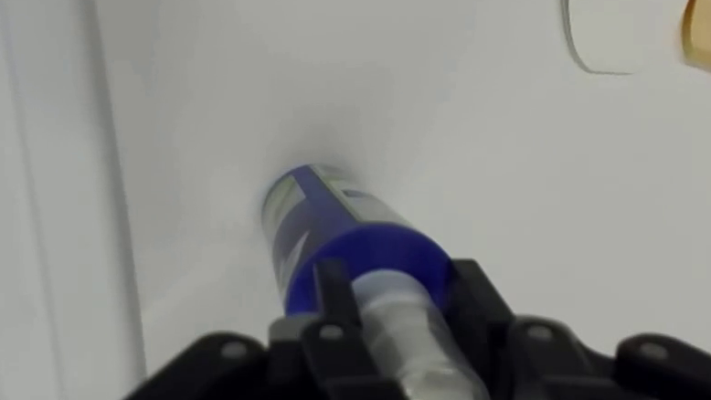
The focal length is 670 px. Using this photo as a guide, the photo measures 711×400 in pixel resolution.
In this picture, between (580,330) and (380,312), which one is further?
(580,330)

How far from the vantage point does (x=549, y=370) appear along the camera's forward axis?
11.6 cm

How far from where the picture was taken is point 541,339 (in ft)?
0.423

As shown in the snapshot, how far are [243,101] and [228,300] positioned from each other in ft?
0.315

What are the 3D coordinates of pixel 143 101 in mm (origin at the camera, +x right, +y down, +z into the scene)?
(-98, -46, 304)

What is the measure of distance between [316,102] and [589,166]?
5.26 inches

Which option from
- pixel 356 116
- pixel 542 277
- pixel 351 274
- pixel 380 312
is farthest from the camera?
pixel 542 277

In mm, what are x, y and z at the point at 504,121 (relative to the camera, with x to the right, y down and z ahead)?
(69, -37, 327)

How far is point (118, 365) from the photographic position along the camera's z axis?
20.2 cm

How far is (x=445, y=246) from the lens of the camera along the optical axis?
33.2 cm

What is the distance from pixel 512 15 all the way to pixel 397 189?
9.4cm

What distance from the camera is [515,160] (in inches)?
13.01

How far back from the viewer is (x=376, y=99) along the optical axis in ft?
1.042

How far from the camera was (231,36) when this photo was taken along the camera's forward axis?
0.305m

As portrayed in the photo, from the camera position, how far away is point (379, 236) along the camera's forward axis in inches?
7.39

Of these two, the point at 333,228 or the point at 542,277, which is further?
the point at 542,277

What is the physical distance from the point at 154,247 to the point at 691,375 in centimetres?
24.7

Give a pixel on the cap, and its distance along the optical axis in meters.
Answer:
(415, 346), 0.151 meters
